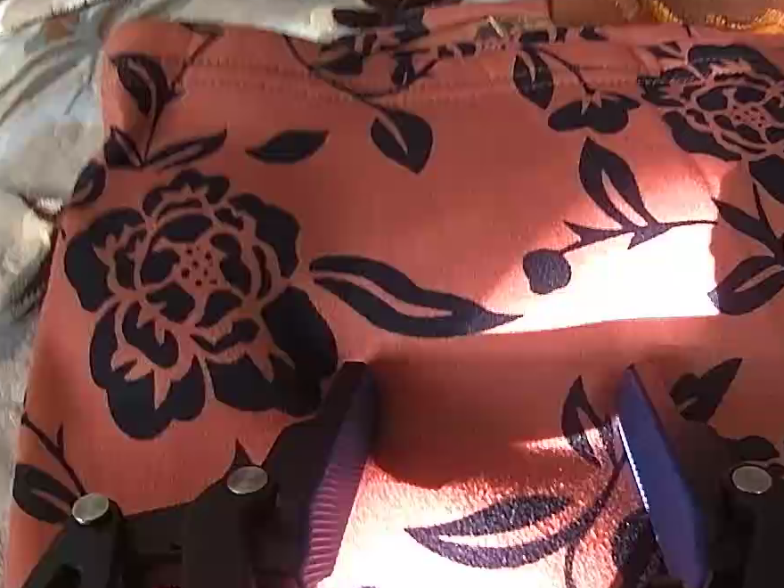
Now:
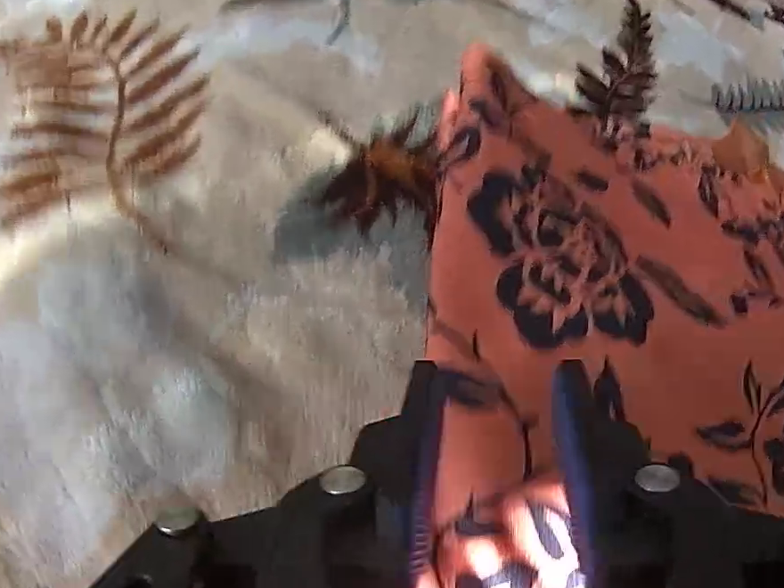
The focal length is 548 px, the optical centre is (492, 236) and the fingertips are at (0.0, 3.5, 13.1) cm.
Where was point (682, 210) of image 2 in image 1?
[466, 123]
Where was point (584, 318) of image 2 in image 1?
[200, 380]
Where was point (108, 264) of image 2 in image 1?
out of view
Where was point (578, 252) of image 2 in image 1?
[192, 281]
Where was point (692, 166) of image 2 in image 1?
[504, 43]
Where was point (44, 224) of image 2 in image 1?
out of view
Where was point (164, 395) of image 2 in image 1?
out of view
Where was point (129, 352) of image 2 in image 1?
out of view
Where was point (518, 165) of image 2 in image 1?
[143, 192]
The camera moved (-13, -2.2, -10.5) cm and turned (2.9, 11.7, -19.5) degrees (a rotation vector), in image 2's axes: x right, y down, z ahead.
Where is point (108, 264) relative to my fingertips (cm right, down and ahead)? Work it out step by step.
Same point in image 1: out of view, so can't triangulate
Depth ≈ 14.7 cm
Right of the camera ≈ -12.6 cm
Down from the camera ≈ 0.9 cm
Offset = (right, down, depth) − fingertips = (-12.6, 0.9, 14.7) − (0.0, 3.5, 13.1) = (-12.6, -2.6, 1.6) cm
Would closing now pinch that exact spot? no
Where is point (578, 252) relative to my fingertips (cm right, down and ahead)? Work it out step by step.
Same point in image 1: (192, 281)
Lens distortion: large, but it has little effect on this depth
Corrected for the turn = (192, 281) rotated by (-2.9, -11.7, 19.5) degrees = (25, 178)
Parallax in x = 25 − 578 = -553 px
Pixels from centre = 25 − 492 = -467 px
Depth = (focal length × move right − pixels from centre × move ahead) / parallax = (548 × (-13) − (-467) × (-10.5)) / (-553) = (-7124 − 4903.5) / (-553) = -12027.5 / (-553) = 21.7 cm
Right of the camera = (x − centre x) × depth / focal length = (578 − 492) × 21.7 / 548 = 3.4 cm
Down from the camera = (y − centre y) × depth / focal length = (252 − 236) × 21.7 / 548 = 0.6 cm
Offset = (right, down, depth) − fingertips = (3.4, 0.6, 21.7) − (0.0, 3.5, 13.1) = (3.4, -2.9, 8.6) cm
Would closing now pinch that exact spot? no
